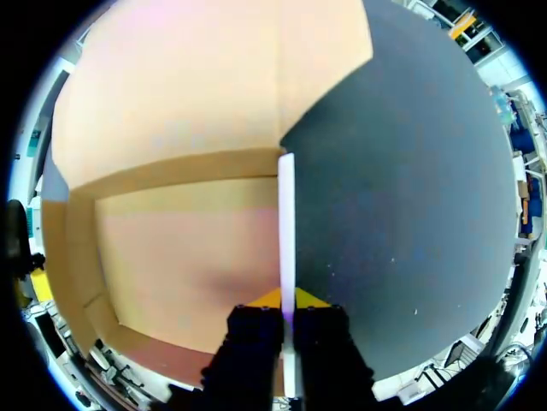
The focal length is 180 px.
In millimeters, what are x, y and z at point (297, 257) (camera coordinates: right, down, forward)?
(7, 23, 108)

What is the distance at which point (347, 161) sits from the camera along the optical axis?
10.6cm

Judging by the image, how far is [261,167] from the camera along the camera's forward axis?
10.3cm

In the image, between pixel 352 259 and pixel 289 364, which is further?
pixel 352 259

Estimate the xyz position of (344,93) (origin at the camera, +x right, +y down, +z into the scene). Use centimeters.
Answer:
(4.4, -9.4, 10.4)

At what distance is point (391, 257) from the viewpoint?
0.11 metres

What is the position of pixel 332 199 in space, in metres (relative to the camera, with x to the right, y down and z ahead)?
(0.028, -0.013, 0.107)

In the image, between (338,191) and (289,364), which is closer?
(289,364)

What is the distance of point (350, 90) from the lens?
0.341 ft

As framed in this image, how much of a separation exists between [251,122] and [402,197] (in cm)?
11.4

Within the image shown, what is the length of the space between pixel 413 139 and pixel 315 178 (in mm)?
91

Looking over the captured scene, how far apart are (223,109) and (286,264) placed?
108mm

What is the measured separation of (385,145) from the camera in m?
0.11

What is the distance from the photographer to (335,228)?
0.11 m

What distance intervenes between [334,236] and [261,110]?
0.10 metres

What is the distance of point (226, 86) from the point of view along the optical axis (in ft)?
0.33

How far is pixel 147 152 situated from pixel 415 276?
0.23 metres

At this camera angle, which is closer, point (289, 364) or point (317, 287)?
point (289, 364)

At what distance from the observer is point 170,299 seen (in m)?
0.10

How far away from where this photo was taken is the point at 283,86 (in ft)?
0.33

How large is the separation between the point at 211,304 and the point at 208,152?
100 mm
